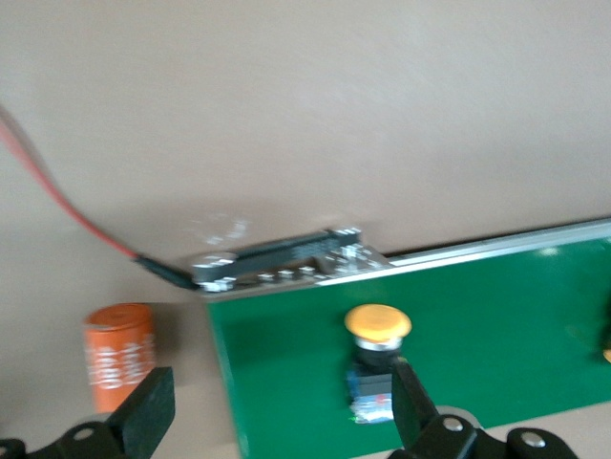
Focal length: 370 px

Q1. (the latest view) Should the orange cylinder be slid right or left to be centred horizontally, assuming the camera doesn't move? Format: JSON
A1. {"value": "right"}

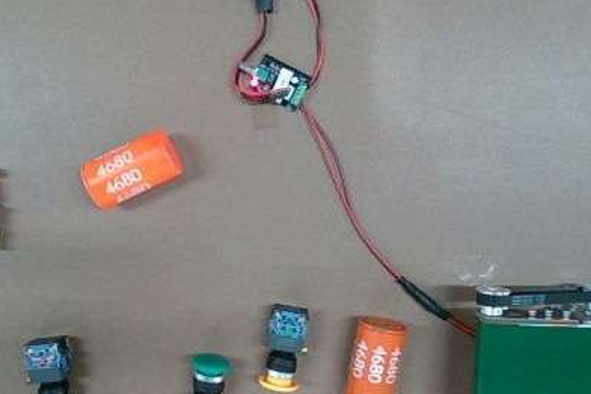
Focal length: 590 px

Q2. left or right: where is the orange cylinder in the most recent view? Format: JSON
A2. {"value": "left"}

